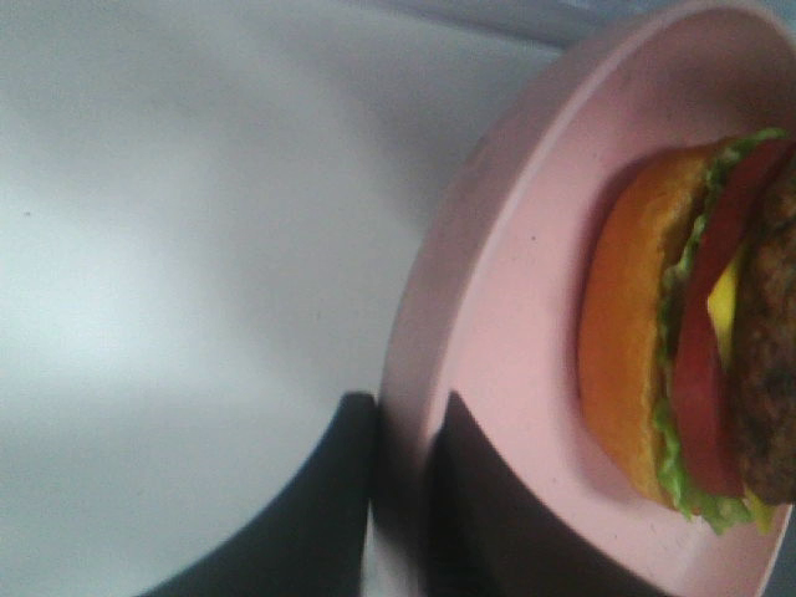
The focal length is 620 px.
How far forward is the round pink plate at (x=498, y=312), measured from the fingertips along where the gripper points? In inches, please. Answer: 1.1
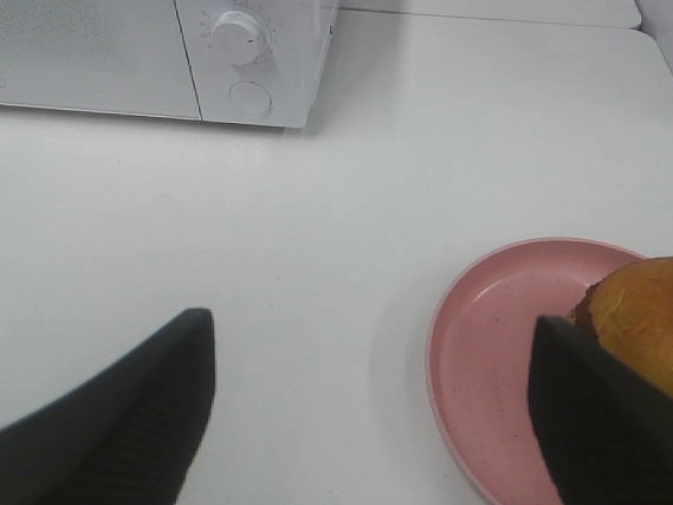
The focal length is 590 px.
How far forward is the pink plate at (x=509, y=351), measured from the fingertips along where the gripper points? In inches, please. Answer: 8.8
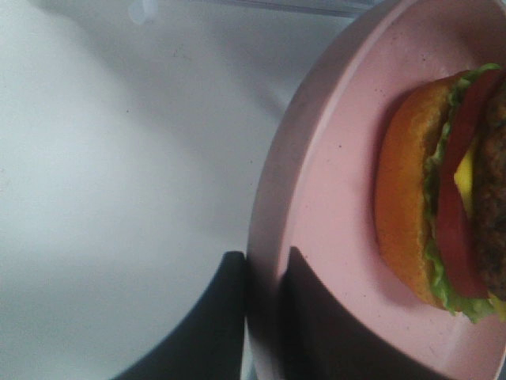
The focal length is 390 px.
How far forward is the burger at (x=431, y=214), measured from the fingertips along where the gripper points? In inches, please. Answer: 1.1
